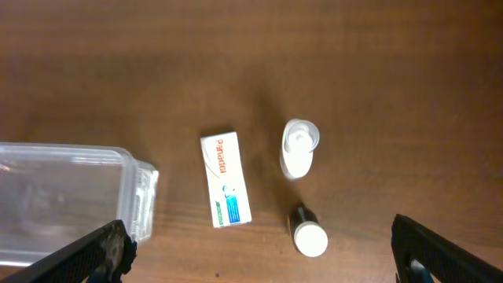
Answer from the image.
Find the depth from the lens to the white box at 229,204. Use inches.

13.1in

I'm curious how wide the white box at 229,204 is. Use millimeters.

46mm

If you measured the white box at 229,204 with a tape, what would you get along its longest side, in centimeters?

12.0cm

